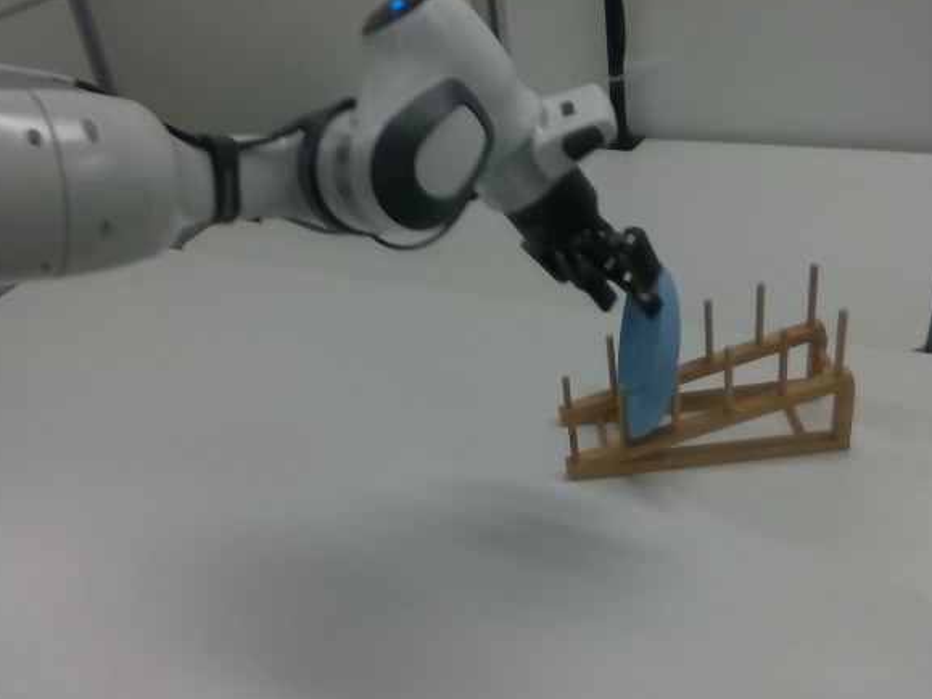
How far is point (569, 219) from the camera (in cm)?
81.2
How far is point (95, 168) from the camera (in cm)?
54.1
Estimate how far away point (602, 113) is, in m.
0.763
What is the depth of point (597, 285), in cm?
92.9
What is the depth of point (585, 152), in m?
0.776
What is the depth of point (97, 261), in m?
0.569
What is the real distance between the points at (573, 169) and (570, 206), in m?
0.031
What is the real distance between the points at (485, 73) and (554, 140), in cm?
7.9
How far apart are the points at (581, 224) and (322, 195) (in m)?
0.219
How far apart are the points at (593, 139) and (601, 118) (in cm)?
1.8
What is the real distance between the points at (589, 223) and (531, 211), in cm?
5.4
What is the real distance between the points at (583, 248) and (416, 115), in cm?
22.3
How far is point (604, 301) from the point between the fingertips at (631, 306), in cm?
2.9
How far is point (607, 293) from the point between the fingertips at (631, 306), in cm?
3.0
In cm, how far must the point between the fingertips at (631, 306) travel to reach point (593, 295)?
3.8
